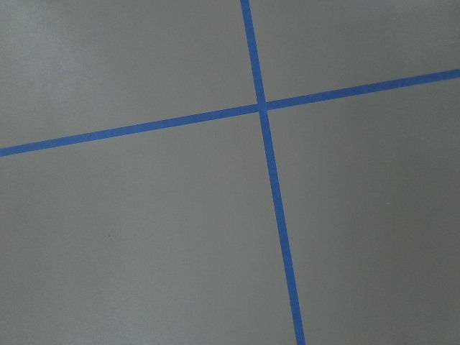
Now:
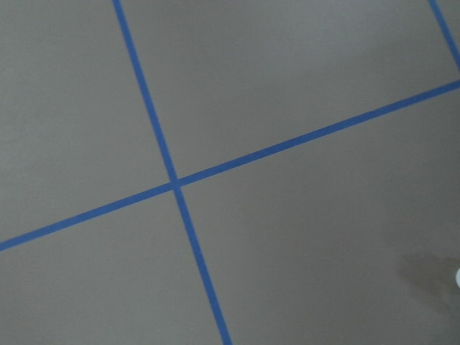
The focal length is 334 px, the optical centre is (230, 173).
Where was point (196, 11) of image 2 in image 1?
out of view
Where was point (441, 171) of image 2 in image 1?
out of view
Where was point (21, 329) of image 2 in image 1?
[120, 207]
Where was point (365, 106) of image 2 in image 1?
out of view
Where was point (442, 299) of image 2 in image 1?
out of view
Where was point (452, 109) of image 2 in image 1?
out of view
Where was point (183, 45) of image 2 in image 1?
out of view
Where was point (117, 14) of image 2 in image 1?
out of view
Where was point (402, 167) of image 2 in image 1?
out of view
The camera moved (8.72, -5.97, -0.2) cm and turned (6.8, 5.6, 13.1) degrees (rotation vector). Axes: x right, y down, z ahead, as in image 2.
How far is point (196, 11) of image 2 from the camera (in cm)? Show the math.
Same point in image 1: out of view, so can't triangulate
Depth by eye ≈ 43.7 cm
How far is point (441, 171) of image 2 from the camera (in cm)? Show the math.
Same point in image 1: out of view, so can't triangulate
Depth by eye ≈ 41.8 cm
